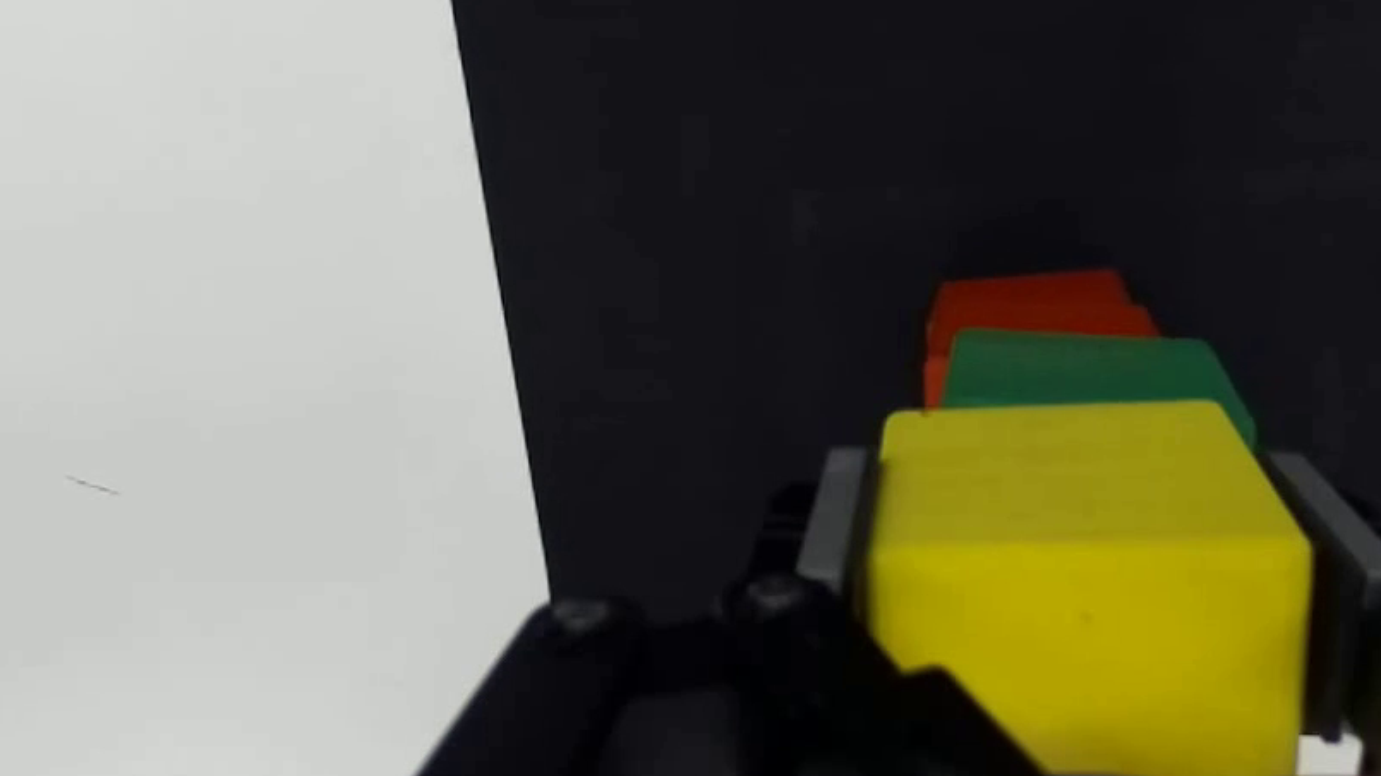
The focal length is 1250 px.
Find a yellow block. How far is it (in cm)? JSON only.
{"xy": [1086, 541], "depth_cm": 14.1}
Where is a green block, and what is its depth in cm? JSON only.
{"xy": [1018, 369], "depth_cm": 22.9}
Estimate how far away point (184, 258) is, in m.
0.401
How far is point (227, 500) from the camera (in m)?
0.428
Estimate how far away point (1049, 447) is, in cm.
16.7
